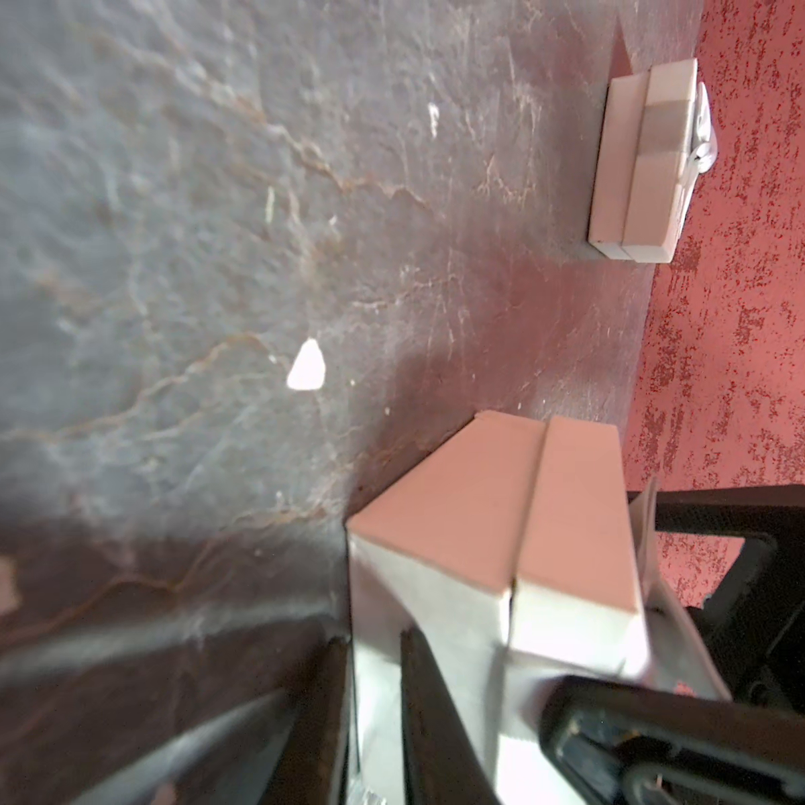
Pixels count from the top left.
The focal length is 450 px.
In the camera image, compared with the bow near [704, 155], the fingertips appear lower.
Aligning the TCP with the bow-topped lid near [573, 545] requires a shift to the right.
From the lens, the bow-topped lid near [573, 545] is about 8.4 centimeters away.
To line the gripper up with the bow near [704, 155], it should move 16.5 centimeters right and 8.8 centimeters up.
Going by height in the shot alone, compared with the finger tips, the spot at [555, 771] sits lower.
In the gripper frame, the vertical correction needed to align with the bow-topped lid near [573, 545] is 2.7 centimeters up.
